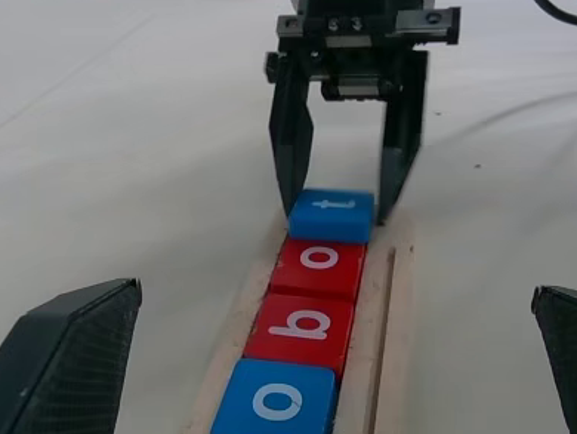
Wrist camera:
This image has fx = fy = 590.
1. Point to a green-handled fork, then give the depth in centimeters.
I can't see the green-handled fork here.
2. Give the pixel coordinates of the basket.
I can't spot any basket.
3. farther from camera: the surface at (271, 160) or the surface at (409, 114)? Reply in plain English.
It's the surface at (271, 160).
